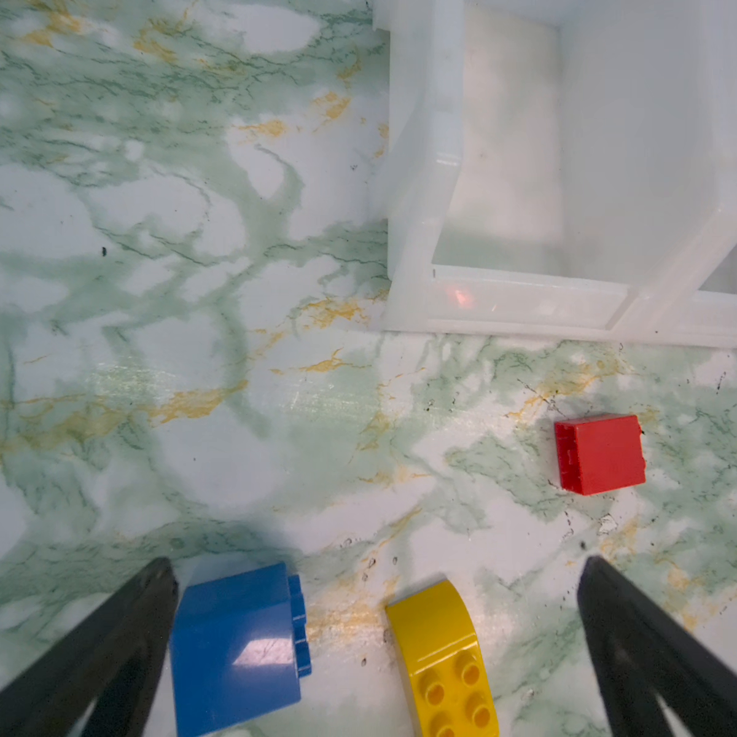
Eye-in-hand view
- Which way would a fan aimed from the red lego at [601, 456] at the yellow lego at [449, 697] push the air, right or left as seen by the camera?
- left
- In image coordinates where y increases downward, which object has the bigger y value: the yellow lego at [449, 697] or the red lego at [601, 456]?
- the yellow lego
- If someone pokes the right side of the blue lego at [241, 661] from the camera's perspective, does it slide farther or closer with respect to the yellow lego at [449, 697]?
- farther
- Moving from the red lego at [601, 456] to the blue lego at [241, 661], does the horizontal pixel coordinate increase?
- no
